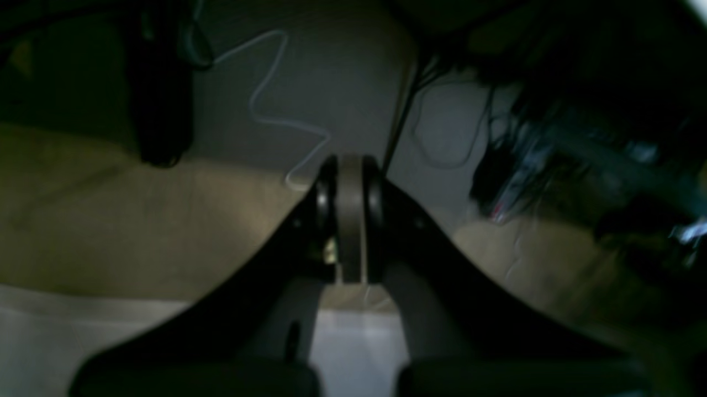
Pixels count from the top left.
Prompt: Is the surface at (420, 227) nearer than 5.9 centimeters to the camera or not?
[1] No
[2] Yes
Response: [1] No

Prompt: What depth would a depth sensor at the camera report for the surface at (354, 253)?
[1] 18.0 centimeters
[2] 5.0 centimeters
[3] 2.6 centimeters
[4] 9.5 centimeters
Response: [4] 9.5 centimeters

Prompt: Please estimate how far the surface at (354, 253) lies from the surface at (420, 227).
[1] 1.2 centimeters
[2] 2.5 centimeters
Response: [2] 2.5 centimeters

